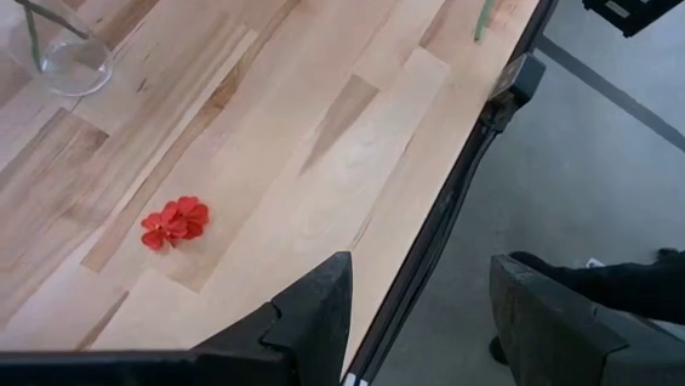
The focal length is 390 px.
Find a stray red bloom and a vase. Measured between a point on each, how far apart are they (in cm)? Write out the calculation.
Stray red bloom: at (176, 225), depth ≈ 31.7 cm
Vase: at (50, 43), depth ≈ 32.6 cm
Gap in the image plane ≈ 18.9 cm
Depth gap = 32.6 − 31.7 = 0.9 cm
Total distance = √(gap in the image plane² + depth gap²) = √(18.9² + 0.9²) = 18.9 cm
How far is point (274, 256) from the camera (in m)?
0.341
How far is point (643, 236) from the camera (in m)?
1.461
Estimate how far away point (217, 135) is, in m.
0.347
